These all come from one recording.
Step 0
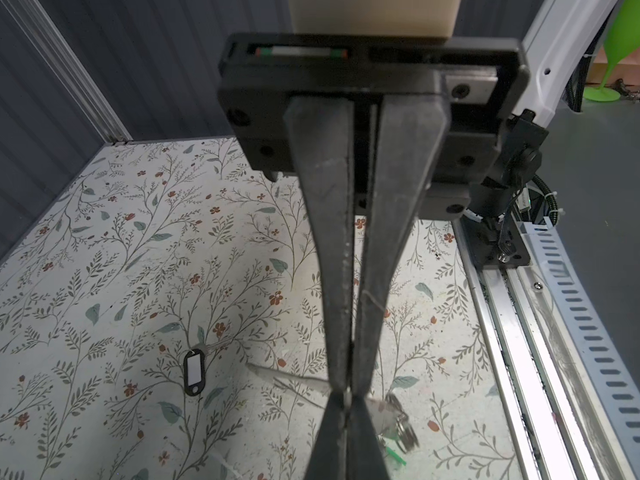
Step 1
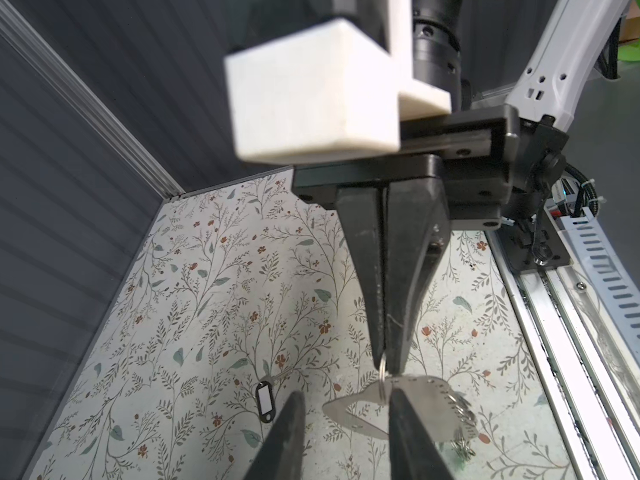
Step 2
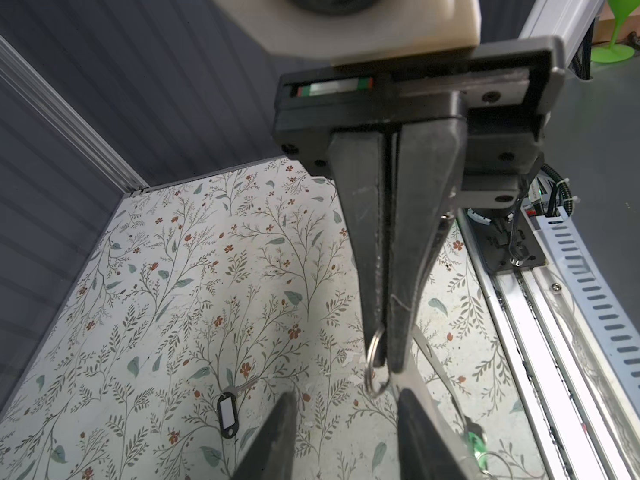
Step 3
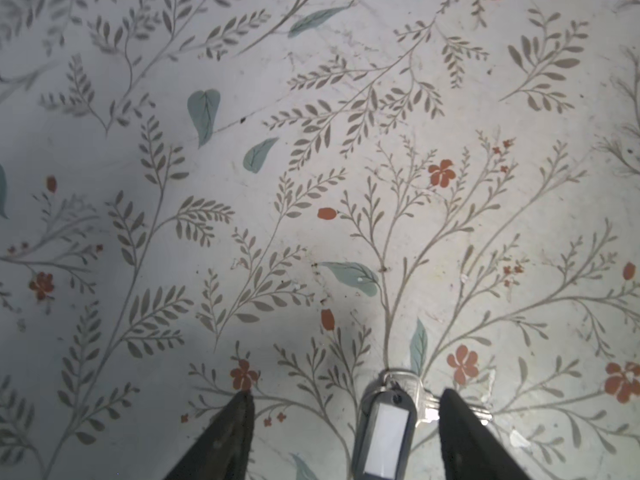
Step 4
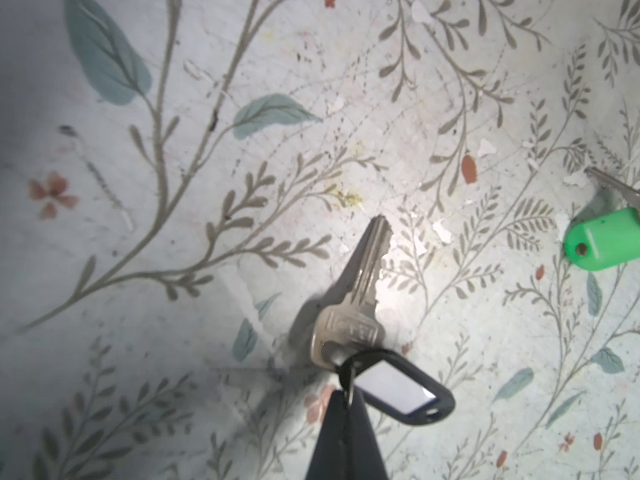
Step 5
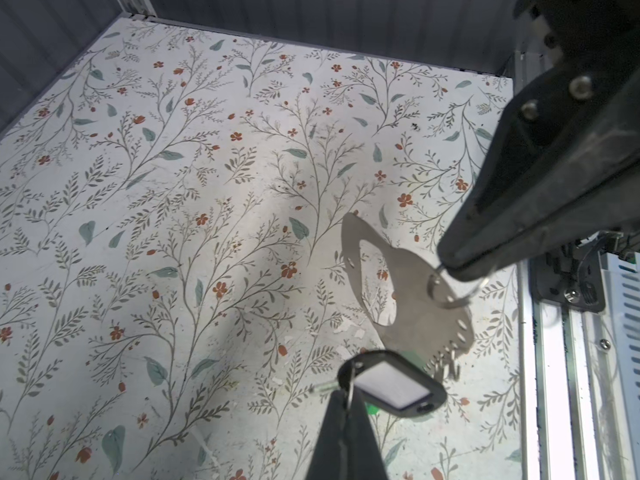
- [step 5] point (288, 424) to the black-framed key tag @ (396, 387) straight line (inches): 8
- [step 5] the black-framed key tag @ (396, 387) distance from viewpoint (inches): 4
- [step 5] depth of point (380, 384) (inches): 4
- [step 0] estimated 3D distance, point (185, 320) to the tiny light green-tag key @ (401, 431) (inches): 11
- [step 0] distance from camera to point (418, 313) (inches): 14
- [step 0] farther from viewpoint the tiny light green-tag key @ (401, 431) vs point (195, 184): point (195, 184)
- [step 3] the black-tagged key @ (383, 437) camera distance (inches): 5
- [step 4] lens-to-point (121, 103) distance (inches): 3
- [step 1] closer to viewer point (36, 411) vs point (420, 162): point (420, 162)
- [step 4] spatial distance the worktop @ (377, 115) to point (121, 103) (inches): 3
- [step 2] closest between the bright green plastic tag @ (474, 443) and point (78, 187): bright green plastic tag @ (474, 443)
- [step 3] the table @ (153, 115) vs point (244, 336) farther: table @ (153, 115)
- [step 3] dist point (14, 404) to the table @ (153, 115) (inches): 6
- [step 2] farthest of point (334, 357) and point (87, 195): point (87, 195)
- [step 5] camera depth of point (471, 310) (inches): 11
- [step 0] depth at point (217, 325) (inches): 15
